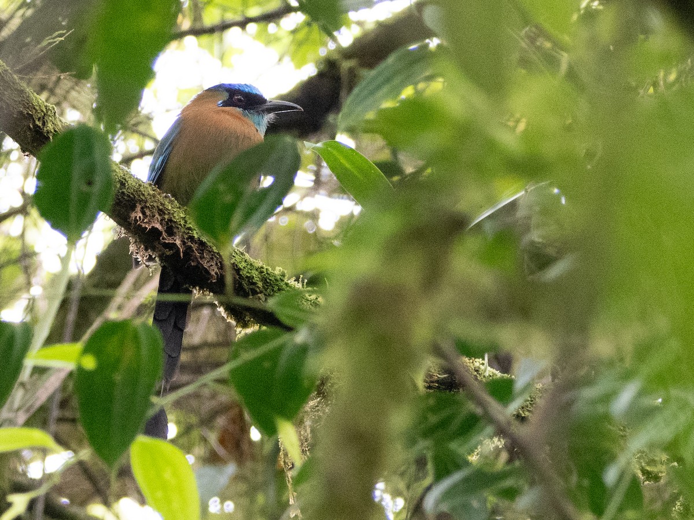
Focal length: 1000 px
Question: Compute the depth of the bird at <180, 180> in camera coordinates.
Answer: 93.7 centimetres

